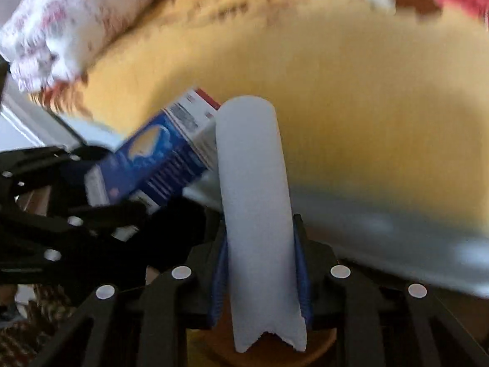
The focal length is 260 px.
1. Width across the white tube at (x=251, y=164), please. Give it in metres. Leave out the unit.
0.027
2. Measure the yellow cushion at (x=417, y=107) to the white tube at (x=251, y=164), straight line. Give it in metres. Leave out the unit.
0.113
